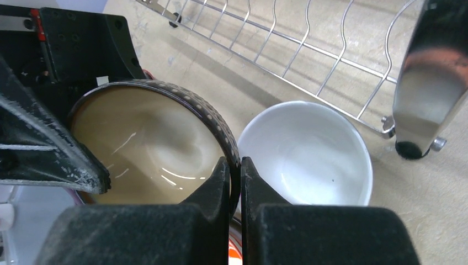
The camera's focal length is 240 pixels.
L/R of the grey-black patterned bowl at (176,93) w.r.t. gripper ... left
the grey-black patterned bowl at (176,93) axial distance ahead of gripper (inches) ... 0.6
